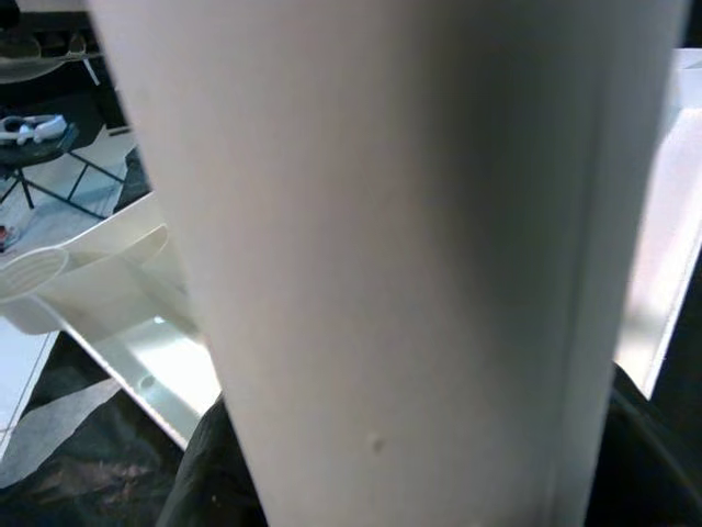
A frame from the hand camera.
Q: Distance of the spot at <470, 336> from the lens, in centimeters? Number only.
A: 4.9
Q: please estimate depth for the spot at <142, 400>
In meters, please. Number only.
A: 0.193
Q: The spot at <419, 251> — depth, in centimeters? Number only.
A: 4.5
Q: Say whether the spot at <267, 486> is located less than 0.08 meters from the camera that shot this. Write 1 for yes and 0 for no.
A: 1
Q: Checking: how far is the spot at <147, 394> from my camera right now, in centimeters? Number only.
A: 19.6
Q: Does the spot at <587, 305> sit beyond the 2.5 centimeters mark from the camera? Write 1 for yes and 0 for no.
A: 1
